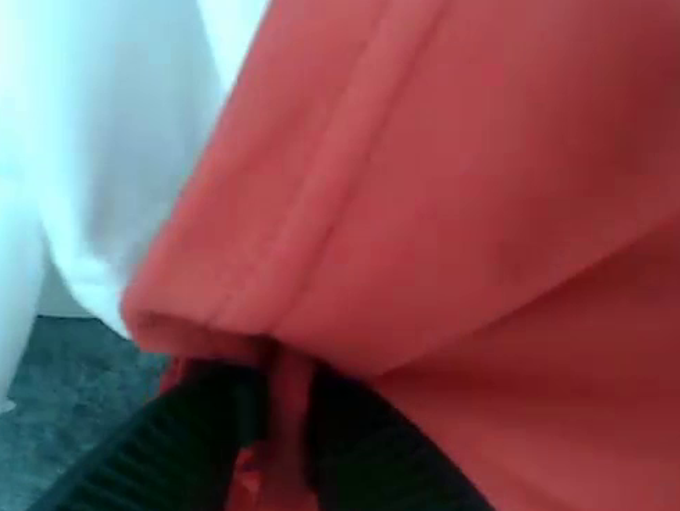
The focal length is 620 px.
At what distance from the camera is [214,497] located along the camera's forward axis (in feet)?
0.324

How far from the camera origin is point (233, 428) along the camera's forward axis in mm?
112

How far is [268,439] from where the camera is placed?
0.394 feet

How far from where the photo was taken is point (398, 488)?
0.304 feet

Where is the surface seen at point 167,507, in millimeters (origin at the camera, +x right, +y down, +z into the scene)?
(-24, 35, 87)

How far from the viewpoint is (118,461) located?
92 mm

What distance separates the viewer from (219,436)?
0.105m

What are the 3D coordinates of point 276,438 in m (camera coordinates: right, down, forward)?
(-0.012, 0.035, 0.119)

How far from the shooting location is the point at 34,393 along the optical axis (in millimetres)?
125

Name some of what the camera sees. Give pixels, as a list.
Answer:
- red shirt (485, 208)

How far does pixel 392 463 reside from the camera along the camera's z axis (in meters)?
0.098
